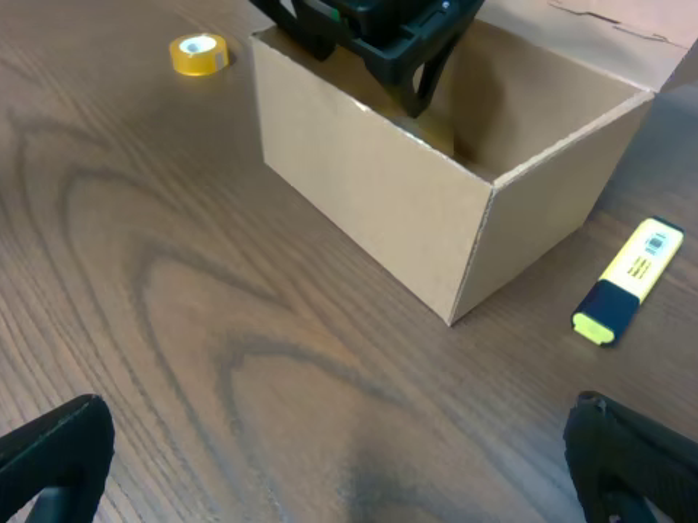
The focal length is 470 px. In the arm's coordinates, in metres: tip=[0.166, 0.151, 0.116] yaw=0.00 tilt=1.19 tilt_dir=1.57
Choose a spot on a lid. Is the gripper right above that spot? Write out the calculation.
Lid: pixel (659, 42)
Spot straight below the gripper: below the picture
Gap right in the picture ≈ 0.170 m
Gap up in the picture ≈ 0.212 m
Picture right, in the arm's axes = (cos(yaw), sin(yaw)) = (cos(0.00), sin(0.00)) = (1.000, 0.000)
Picture up, in the arm's axes = (-sin(yaw), cos(yaw)) = (0.000, 1.000)
Move = gap right × picture right + gap up × picture up = 0.170 × (1.000, 0.000) + 0.212 × (0.000, 1.000) = (0.170, 0.212) m
Target = tip + move = (0.166, 0.151) + (0.170, 0.212) = (0.336, 0.363) m
Length of the move = √(0.170² + 0.212²) = 0.272 m
Lined up (within 0.02 m)? 0.272 ≥ 0.02, so no
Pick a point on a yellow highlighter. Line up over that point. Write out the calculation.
Yellow highlighter: pixel (607, 310)
Spot straight below the gripper: below the picture
Gap right in the picture ≈ 0.148 m
Gap up in the picture ≈ 0.117 m
Picture right, in the arm's axes = (cos(yaw), sin(yaw)) = (cos(0.00), sin(0.00)) = (1.000, 0.000)
Picture up, in the arm's axes = (-sin(yaw), cos(yaw)) = (0.000, 1.000)
Move = gap right × picture right + gap up × picture up = 0.148 × (1.000, 0.000) + 0.117 × (0.000, 1.000) = (0.148, 0.117) m
Target = tip + move = (0.166, 0.151) + (0.148, 0.117) = (0.314, 0.268) m
Length of the move = √(0.148² + 0.117²) = 0.189 m
Lined up before moving (within 0.02 m)? 0.189 ≥ 0.02, so no
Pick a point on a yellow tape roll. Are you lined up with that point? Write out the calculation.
Yellow tape roll: pixel (197, 50)
Spot straight below the gripper: below the picture
Gap right in the picture ≈ -0.133 m
Gap up in the picture ≈ 0.417 m
Picture right, in the arm's axes = (cos(yaw), sin(yaw)) = (cos(0.00), sin(0.00)) = (1.000, 0.000)
Picture up, in the arm's axes = (-sin(yaw), cos(yaw)) = (0.000, 1.000)
Move = gap right × picture right + gap up × picture up = -0.133 × (1.000, 0.000) + 0.417 × (0.000, 1.000) = (-0.133, 0.417) m
Target = tip + move = (0.166, 0.151) + (-0.133, 0.417) = (0.033, 0.568) m
Length of the move = √((-0.133)² + 0.417²) = 0.438 m
Lined up (within 0.02 m)? 0.438 ≥ 0.02, so no
